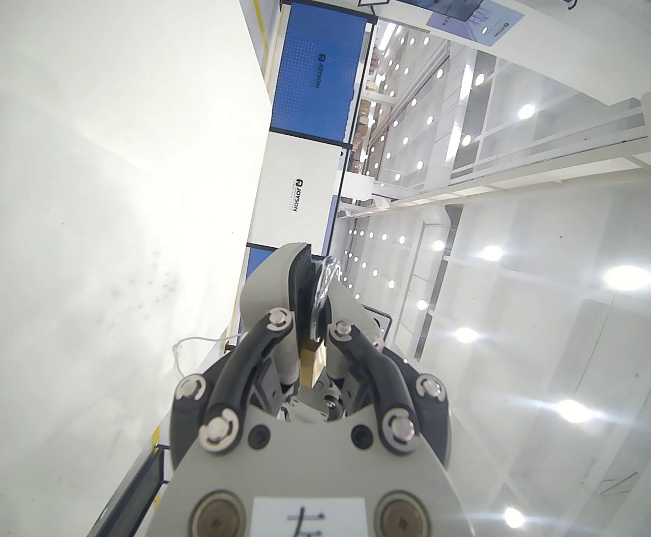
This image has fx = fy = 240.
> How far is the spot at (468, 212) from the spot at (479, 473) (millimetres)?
7489
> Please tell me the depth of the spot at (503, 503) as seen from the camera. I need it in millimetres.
5117
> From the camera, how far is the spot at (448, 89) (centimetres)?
834
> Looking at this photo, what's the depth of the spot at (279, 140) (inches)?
110
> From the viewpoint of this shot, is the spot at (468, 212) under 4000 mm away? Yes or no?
no
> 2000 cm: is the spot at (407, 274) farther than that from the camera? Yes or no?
no
